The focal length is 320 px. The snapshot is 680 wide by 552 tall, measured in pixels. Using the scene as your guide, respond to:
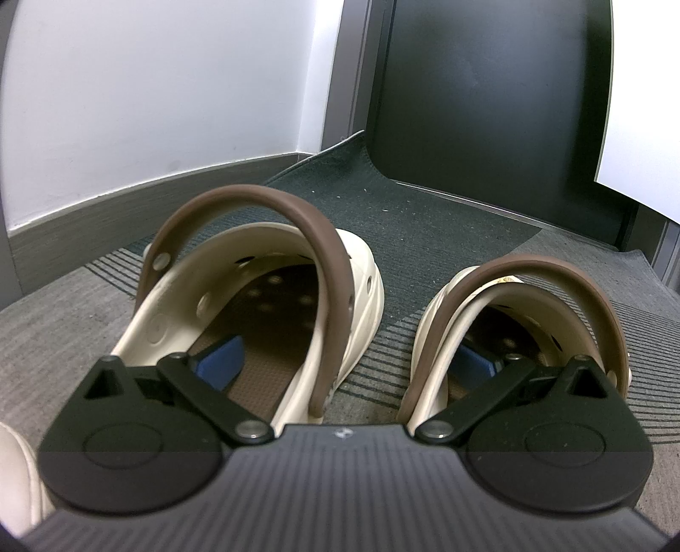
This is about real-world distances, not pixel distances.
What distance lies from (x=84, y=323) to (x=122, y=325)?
0.041 m

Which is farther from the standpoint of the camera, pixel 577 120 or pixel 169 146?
pixel 577 120

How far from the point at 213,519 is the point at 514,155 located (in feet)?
2.645

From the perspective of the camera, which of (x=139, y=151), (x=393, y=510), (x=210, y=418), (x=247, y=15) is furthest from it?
(x=247, y=15)

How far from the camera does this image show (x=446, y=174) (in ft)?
2.361

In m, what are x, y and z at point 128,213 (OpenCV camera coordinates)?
(-0.264, -0.072, 0.308)

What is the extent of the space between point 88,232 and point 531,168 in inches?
33.31

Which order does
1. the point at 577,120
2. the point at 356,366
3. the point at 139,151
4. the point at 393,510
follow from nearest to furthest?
the point at 393,510 → the point at 356,366 → the point at 139,151 → the point at 577,120

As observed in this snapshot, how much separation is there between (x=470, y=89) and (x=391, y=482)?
79.5cm

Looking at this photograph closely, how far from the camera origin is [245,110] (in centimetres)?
48.9

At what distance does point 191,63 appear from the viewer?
33.7 centimetres

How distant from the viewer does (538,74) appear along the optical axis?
1.770 feet

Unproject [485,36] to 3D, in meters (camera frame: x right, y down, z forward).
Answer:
(0.333, -0.573, 0.546)

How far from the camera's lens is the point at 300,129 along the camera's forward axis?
2.121ft

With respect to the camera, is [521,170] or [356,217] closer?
[356,217]

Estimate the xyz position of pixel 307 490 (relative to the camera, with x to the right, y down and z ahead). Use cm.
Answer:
(-0.7, 3.7, 4.4)

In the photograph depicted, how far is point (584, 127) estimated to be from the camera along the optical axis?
1.789ft

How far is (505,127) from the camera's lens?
624 mm

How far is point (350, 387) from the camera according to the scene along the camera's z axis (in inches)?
6.89

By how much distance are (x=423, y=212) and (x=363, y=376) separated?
42.2 centimetres

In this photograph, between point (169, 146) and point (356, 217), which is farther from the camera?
point (356, 217)

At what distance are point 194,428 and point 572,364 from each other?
3.98 inches

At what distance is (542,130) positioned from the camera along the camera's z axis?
59.3 cm
